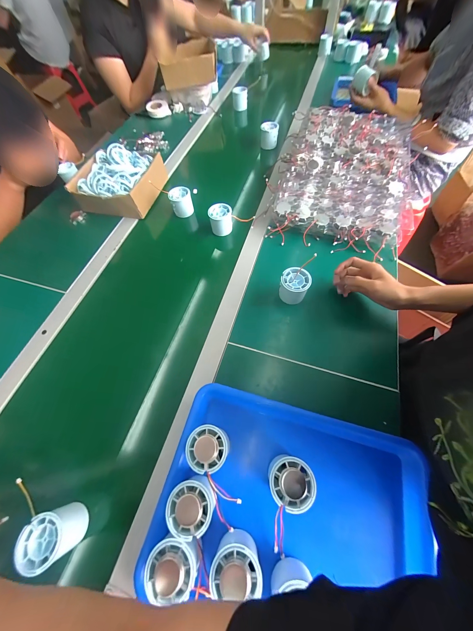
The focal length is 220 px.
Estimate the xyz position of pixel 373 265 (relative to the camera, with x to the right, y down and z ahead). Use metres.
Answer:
(0.239, -0.087, 0.379)

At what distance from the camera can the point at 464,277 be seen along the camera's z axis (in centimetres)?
118.0

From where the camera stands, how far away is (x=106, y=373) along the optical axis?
71.2 centimetres

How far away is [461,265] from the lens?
1.120 metres

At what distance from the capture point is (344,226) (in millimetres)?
476

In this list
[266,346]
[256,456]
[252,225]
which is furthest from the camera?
[252,225]

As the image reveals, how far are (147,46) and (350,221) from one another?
40.98 inches

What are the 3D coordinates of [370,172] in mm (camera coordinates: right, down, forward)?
(326, -348, 526)

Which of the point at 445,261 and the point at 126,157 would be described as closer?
the point at 126,157

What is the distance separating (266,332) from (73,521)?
389 millimetres

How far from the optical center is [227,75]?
3.576 feet

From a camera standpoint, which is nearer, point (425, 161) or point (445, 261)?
point (425, 161)

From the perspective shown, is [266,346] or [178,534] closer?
[178,534]

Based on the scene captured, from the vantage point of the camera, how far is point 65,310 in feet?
1.539

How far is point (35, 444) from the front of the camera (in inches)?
24.17

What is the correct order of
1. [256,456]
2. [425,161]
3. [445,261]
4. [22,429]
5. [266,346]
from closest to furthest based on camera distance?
[256,456] → [266,346] → [22,429] → [425,161] → [445,261]

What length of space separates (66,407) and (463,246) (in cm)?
185.0

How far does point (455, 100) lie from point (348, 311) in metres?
0.683

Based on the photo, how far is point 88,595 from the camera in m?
0.182

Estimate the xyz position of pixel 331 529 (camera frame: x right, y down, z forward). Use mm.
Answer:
(124, 278, 281)

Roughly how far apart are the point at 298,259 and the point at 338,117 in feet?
1.537

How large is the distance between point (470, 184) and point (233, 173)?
146.4 centimetres

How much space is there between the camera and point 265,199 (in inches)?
23.67
